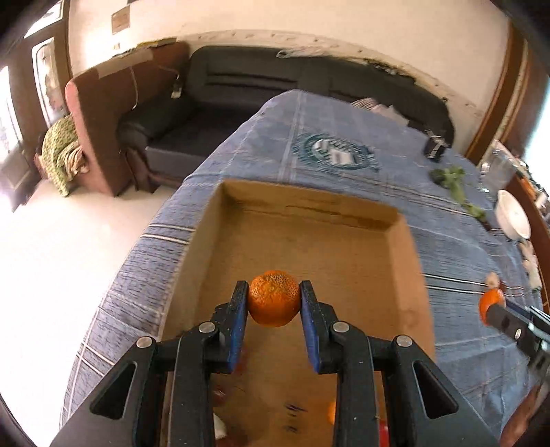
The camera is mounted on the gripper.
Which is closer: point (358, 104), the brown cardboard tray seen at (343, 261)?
The brown cardboard tray seen at (343, 261) is closer to the camera.
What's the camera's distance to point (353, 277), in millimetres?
193 mm.
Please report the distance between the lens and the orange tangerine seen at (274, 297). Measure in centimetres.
10.4 cm.
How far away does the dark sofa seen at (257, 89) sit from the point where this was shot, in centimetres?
Looks like 107.4 cm.
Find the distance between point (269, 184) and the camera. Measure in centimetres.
Its depth is about 20.8 cm.
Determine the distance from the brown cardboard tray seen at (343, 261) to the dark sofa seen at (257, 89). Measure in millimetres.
Straight line: 1257 mm.
